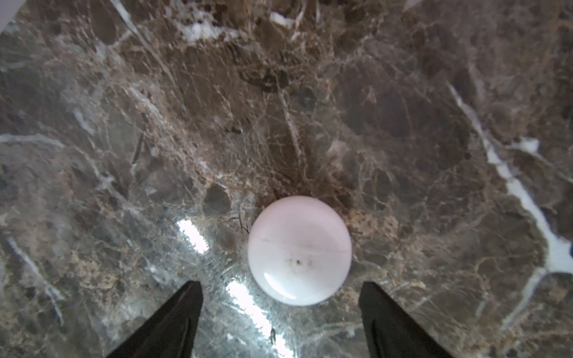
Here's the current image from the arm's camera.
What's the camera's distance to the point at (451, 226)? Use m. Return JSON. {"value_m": 0.101}
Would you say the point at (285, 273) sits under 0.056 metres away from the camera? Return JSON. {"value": false}
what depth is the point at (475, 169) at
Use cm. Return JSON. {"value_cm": 9.6}
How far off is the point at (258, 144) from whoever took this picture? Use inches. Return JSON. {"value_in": 4.0}
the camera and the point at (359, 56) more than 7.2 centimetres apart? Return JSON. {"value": true}
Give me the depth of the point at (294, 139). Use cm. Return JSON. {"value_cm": 10.1}
